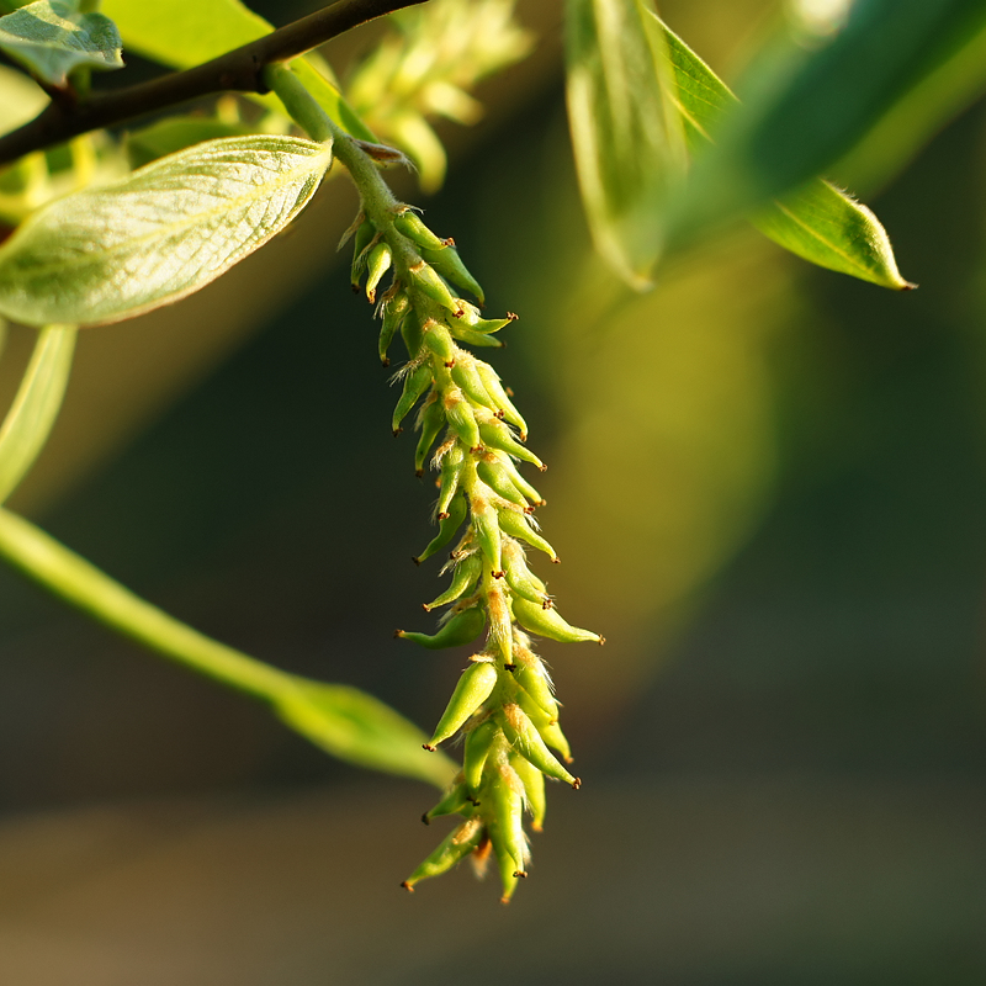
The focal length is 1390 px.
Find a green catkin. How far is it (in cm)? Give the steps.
Position in the image: (482, 552)
Edges: (408, 211), (508, 900)
Apparent size = √((508 − 408)² + (900 − 211)²) = 696 px
True size ≈ 3.4 cm
Distance = focal length × true size / apparent size = 1390 × 3.4 / 696 = 6.8 cm
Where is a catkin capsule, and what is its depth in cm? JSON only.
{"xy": [504, 812], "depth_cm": 6.8}
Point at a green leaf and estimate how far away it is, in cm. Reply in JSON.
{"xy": [152, 233], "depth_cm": 6.6}
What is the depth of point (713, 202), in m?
0.05
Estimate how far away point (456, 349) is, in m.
0.07
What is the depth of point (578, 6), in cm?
6.7
